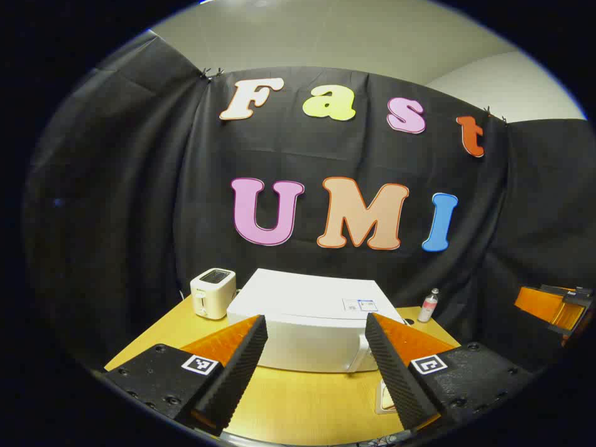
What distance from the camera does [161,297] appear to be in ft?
2.558

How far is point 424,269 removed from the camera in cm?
74.3

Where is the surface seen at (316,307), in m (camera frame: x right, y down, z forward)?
(0.039, 0.218, 0.417)

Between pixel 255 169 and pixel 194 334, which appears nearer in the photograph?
pixel 194 334

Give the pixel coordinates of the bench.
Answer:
(304, 405)

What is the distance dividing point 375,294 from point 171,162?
3.417ft

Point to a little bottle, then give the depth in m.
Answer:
(428, 304), 0.607 m

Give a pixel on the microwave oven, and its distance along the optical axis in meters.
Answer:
[310, 324], 0.356 meters

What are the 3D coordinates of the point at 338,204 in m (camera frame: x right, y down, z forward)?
(0.156, -0.083, 0.767)

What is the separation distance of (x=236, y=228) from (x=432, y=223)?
33.54 inches

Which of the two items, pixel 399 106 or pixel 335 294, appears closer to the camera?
pixel 335 294

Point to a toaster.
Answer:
(213, 293)

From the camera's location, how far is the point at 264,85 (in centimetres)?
80.3

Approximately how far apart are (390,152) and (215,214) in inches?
32.41

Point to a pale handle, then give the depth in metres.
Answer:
(359,360), 0.346 metres

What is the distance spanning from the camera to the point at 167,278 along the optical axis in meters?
0.849

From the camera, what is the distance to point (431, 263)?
2.424ft

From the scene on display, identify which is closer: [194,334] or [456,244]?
[194,334]

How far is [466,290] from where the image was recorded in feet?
2.318

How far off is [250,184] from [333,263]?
0.505 meters

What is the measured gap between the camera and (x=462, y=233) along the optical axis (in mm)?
704

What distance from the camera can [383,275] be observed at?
2.476 ft
